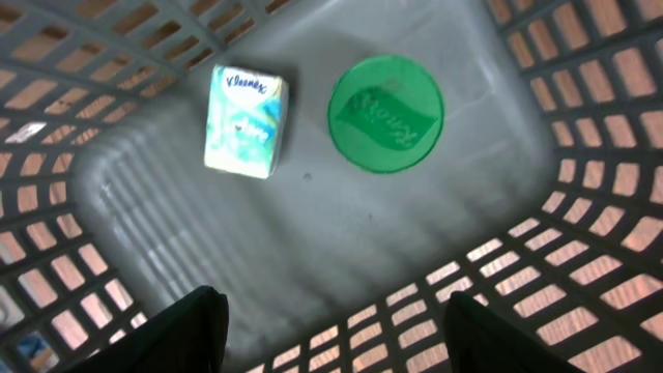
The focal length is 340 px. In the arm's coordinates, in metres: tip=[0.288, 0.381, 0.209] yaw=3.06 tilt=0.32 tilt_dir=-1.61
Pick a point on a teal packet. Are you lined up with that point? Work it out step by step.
Teal packet: pixel (247, 92)
Where the gripper would land: (335, 197)
Offset right in the picture ≈ -0.064 m
Offset up in the picture ≈ 0.080 m
Picture right, in the arm's axes = (cos(yaw), sin(yaw)) = (cos(3.06), sin(3.06)) = (-0.997, 0.082)
Picture up, in the arm's axes = (-sin(yaw), cos(yaw)) = (-0.082, -0.997)
Move = offset right × picture right + offset up × picture up = -0.064 × (-0.997, 0.082) + 0.080 × (-0.082, -0.997) = (0.057, -0.085) m
Target = tip + move = (0.288, 0.381) + (0.057, -0.085) = (0.345, 0.296) m
Distance to move = √(0.057² + (-0.085)²) = 0.102 m
Lined up (within 0.02 m)? 0.102 ≥ 0.02, so no
